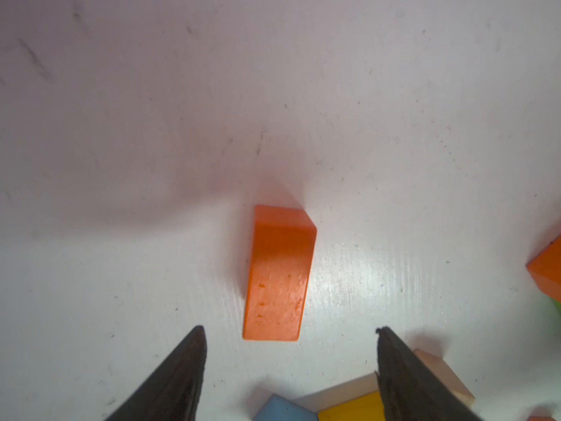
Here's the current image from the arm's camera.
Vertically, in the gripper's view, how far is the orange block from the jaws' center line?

0.7 cm up

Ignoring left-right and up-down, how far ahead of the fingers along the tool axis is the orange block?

2.7 cm

